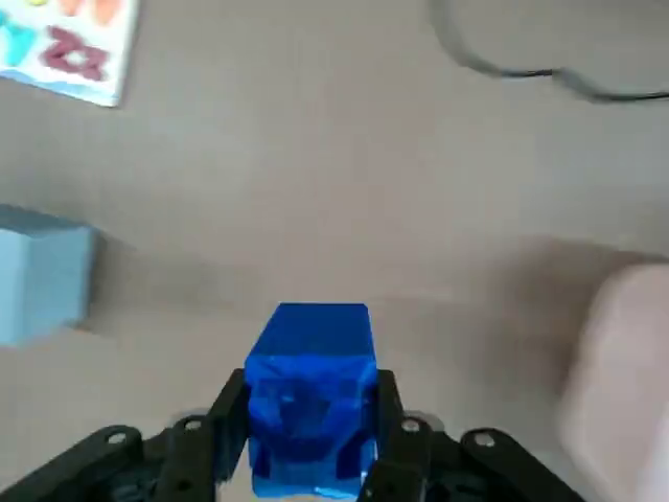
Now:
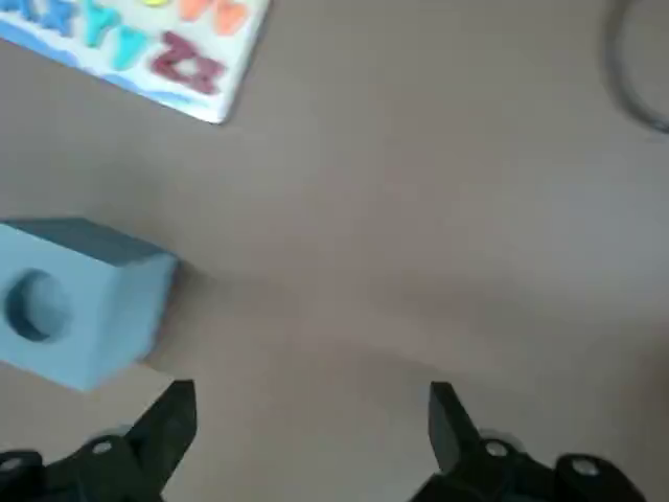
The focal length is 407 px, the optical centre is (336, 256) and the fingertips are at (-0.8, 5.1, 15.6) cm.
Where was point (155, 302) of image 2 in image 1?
[78, 271]
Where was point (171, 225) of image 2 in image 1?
[85, 202]
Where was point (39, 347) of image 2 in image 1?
out of view
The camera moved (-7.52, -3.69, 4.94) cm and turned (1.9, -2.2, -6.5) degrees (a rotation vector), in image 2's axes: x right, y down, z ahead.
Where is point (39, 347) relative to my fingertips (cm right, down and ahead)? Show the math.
Match in image 1: out of view, so can't triangulate
Estimated depth ≈ 26.7 cm
Right of the camera ≈ -19.7 cm
Down from the camera ≈ 6.0 cm
Offset = (right, down, depth) - fingertips = (-19.7, 6.0, 26.7) - (-0.8, 5.1, 15.6) = (-18.9, 0.9, 11.1) cm
Between the fingers? no
